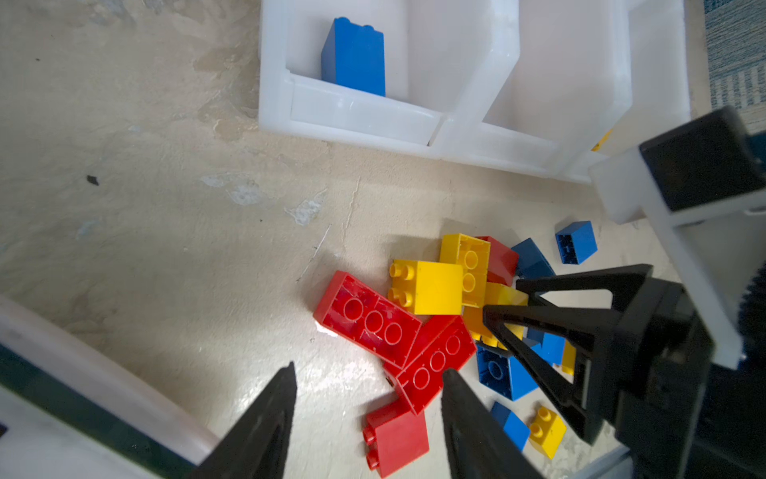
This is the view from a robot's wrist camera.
The range from the camera to the yellow brick at <427, 288> is 0.18 m.
The forward distance from the fingertips along the gripper's axis to the red lego at <355, 311> is 0.07 m.
Relative to the end effector, the yellow brick at <427, 288> falls on the right.
To center on the blue lego at <575, 238>, the arm must translate right.
Only counting the approach direction, the blue lego at <575, 238> is forward of the fingertip plane by 0.18 m.
